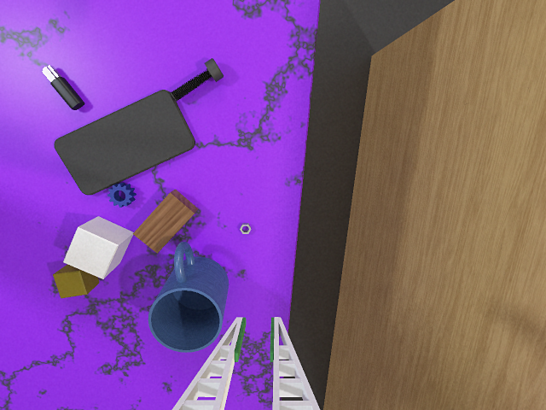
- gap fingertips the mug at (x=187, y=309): 0.288 meters
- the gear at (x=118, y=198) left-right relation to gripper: left
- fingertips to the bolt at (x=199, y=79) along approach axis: 0.198 meters
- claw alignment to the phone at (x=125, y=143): 0.169 meters left, 0.113 meters up
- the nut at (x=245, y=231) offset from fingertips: 0.032 meters left, 0.002 meters up, 0.238 meters forward
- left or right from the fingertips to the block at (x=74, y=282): left
